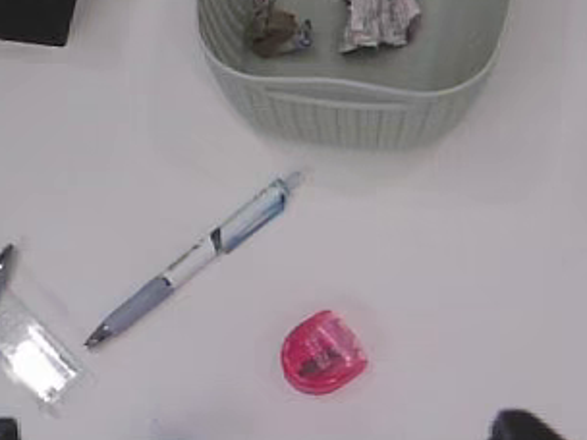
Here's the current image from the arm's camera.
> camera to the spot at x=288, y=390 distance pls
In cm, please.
48.9 cm.
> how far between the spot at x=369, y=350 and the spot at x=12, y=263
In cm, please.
20.3 cm.
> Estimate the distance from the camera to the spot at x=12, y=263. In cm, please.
52.2 cm.
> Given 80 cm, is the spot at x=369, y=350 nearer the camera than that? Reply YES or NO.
YES.
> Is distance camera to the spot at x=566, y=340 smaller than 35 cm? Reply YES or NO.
NO.
